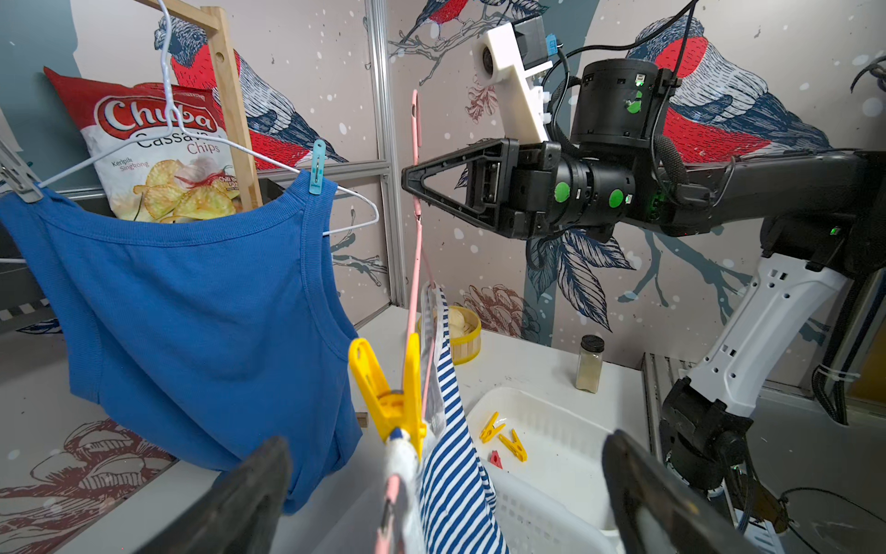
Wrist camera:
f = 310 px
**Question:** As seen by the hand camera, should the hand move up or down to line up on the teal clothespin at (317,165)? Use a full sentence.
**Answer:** To point right at the teal clothespin at (317,165), the image-frame shift for the gripper is up.

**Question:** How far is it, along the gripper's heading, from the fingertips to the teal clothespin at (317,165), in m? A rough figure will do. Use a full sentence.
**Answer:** Only counting the approach direction, the teal clothespin at (317,165) is forward of the fingertip plane by 0.30 metres.

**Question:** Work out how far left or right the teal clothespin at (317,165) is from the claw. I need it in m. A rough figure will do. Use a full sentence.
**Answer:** Relative to the jaws, the side-to-side position of the teal clothespin at (317,165) is 0.14 metres left.

